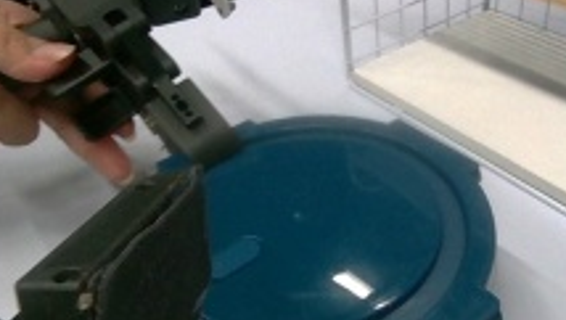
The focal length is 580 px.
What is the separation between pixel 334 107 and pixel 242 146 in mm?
162

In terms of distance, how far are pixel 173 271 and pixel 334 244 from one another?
12.7 centimetres

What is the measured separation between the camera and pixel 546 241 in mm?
283

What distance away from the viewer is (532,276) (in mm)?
267

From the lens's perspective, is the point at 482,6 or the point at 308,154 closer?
the point at 308,154

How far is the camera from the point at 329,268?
0.198 m

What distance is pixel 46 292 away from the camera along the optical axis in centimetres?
6.5

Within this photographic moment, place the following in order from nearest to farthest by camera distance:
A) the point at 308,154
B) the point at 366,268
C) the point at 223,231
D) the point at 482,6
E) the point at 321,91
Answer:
the point at 366,268
the point at 223,231
the point at 308,154
the point at 321,91
the point at 482,6

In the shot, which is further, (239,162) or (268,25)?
(268,25)

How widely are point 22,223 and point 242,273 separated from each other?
0.200 metres

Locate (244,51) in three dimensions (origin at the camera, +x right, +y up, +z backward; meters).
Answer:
(-0.030, 0.091, -0.495)

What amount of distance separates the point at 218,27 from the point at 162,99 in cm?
28.7

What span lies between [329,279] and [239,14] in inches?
16.13

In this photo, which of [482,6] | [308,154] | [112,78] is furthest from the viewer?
[482,6]

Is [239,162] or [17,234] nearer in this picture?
[239,162]

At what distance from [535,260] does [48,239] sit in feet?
0.857

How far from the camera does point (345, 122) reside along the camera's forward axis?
272 millimetres

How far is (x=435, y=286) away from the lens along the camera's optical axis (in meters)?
0.187

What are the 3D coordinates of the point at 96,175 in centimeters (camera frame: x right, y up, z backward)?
(-11.3, -1.0, -37.8)

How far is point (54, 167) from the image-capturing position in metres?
0.390

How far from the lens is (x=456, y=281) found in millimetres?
187

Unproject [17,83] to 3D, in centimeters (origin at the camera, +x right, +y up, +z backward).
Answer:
(-12.1, 3.5, -28.8)

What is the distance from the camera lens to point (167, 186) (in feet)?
0.290
